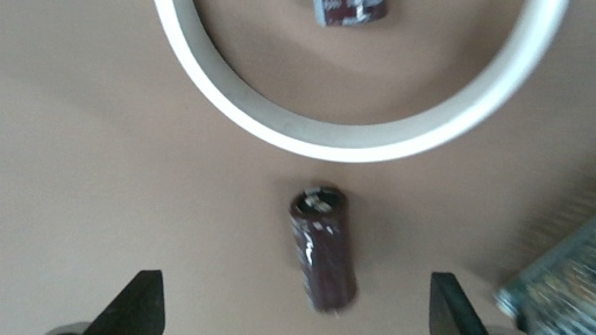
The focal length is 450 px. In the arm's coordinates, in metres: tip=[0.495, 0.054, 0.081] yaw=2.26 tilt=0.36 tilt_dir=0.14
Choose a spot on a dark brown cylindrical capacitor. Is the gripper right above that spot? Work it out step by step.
Dark brown cylindrical capacitor: pixel (319, 207)
Where the gripper would land: (331, 194)
Gap right in the picture ≈ -0.005 m
Gap up in the picture ≈ -0.005 m
Picture right, in the arm's axes = (cos(yaw), sin(yaw)) = (cos(2.26), sin(2.26)) = (-0.636, 0.772)
Picture up, in the arm's axes = (-sin(yaw), cos(yaw)) = (-0.772, -0.636)
Move = gap right * picture right + gap up * picture up = -0.005 * (-0.636, 0.772) + (-0.005) * (-0.772, -0.636) = (0.007, -0.001) m
New position = tip + move = (0.495, 0.054) + (0.007, -0.001) = (0.502, 0.053) m
Length of the move = sqrt(0.007^2 + (-0.001)^2) = 0.007 m
Lined up (within 0.02 m)? 0.007 < 0.02, so yes
